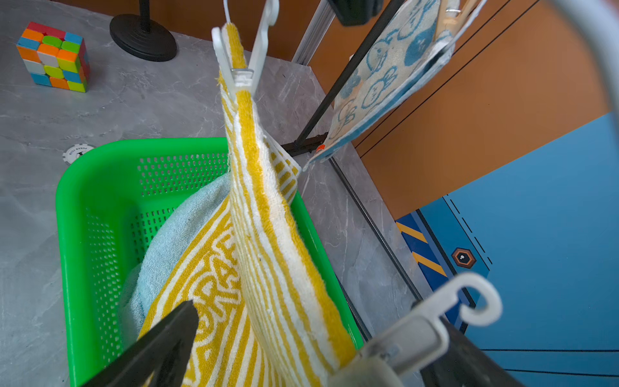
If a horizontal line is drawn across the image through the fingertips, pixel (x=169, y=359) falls below it.
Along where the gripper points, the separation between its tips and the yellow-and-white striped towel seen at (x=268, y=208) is 3.6 centimetres.
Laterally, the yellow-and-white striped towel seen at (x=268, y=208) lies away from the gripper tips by 1.9 centimetres to the left.
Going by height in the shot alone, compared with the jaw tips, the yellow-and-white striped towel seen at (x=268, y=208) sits higher.
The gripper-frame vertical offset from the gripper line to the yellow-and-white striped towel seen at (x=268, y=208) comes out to 2.8 centimetres up.
